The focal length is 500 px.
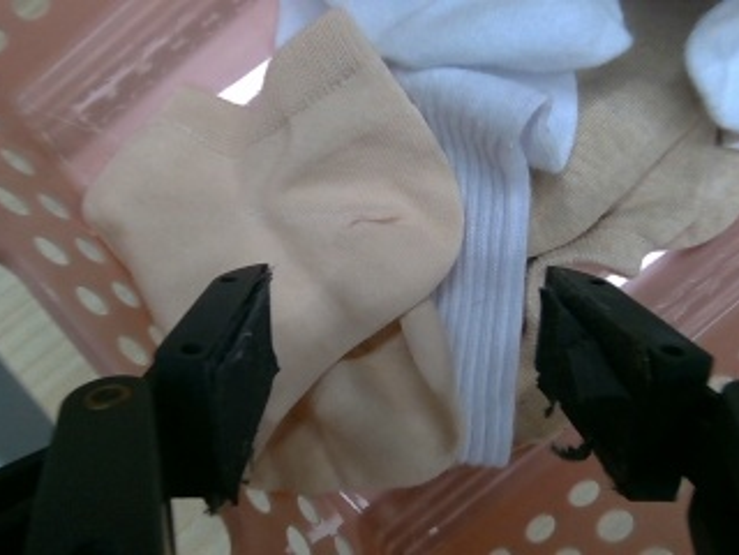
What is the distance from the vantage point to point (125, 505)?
0.048 m

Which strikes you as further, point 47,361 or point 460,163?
point 47,361

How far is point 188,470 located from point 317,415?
63 mm

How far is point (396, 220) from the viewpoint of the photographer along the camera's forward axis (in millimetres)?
127

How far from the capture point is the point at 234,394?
7.5 cm

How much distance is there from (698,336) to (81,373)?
0.631ft

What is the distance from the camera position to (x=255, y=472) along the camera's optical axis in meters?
0.123

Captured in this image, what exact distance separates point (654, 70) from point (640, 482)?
10.4 cm

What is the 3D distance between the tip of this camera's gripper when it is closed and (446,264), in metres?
0.021

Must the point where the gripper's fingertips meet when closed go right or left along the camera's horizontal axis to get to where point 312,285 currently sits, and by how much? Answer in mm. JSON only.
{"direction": "left", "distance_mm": 23}

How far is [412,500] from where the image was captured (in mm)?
157

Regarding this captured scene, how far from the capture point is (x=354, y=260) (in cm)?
12.7

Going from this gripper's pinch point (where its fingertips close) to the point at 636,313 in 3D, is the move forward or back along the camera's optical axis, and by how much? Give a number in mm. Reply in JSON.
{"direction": "back", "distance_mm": 35}

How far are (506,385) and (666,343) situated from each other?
0.065m

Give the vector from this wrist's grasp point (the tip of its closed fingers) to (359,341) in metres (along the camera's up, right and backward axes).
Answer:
(-0.009, -0.011, -0.015)

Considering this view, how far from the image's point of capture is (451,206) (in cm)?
12.8

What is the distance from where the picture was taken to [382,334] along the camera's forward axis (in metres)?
0.133

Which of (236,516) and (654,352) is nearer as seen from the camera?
(654,352)

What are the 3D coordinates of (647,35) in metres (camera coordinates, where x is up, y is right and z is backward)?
(0.060, 0.069, -0.125)

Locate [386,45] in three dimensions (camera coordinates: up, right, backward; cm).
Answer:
(5.5, 0.4, -11.8)

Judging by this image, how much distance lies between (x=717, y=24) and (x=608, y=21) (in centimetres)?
2.4

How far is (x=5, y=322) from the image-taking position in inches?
6.14

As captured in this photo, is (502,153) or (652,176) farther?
(652,176)

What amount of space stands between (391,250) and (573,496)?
3.40 inches

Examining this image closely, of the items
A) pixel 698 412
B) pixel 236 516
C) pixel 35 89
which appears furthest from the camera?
pixel 35 89

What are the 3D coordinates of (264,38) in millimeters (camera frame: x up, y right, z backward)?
(73, -32, -151)

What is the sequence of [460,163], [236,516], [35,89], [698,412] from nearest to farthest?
[698,412] → [236,516] → [460,163] → [35,89]
